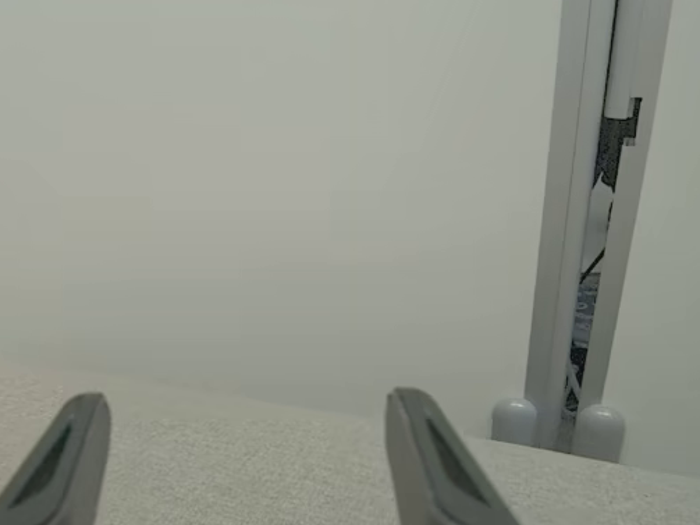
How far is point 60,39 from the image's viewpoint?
26.20 inches

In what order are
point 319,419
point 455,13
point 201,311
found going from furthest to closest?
point 201,311 → point 455,13 → point 319,419

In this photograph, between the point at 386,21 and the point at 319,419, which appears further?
the point at 386,21

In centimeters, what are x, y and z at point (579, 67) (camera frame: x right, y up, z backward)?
(16.4, 14.0, -55.5)

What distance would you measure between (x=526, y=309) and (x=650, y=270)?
9.8 centimetres

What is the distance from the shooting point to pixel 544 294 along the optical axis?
0.619 meters

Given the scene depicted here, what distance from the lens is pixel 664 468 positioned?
0.641 meters

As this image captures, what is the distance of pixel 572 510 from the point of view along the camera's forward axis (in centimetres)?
32.0

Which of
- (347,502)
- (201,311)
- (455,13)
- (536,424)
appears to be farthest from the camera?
(201,311)

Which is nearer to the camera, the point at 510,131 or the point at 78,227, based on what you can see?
the point at 510,131

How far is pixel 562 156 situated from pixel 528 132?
0.107 ft

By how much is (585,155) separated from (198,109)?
334mm

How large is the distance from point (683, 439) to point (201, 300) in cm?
47.1

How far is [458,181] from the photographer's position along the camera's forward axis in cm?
60.4

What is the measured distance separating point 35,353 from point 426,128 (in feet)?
1.841

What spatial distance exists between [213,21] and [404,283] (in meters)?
0.286

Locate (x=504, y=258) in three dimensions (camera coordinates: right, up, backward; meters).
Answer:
(0.127, 0.002, -0.614)

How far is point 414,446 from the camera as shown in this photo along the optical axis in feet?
0.304

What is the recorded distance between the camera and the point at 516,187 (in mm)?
593

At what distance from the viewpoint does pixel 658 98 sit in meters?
0.552

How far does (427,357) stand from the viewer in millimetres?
664

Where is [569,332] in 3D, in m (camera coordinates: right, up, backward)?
(0.187, -0.062, -0.629)

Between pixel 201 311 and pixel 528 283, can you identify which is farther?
pixel 201 311
